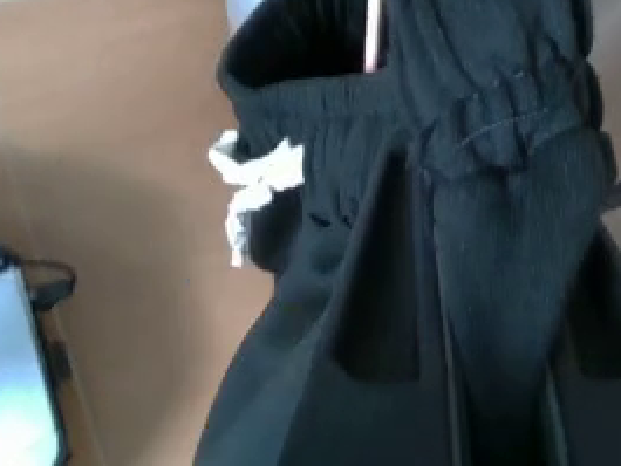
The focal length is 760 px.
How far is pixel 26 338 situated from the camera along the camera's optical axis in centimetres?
94.7

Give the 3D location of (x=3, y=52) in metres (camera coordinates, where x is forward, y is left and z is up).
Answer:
(1.290, 0.499, 0.299)

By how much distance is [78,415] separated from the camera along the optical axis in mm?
1213

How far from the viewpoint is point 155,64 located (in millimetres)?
1336

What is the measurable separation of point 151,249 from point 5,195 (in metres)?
0.24

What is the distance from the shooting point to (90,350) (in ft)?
4.04

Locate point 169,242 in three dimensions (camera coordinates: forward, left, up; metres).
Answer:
(1.283, 0.225, -0.014)

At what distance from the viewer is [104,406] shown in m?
1.22

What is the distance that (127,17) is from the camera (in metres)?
1.34

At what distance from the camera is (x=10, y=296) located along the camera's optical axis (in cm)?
95.2

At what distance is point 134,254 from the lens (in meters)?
1.27

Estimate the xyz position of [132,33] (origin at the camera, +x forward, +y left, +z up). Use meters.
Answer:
(1.338, 0.305, 0.348)

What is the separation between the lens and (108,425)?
1218mm
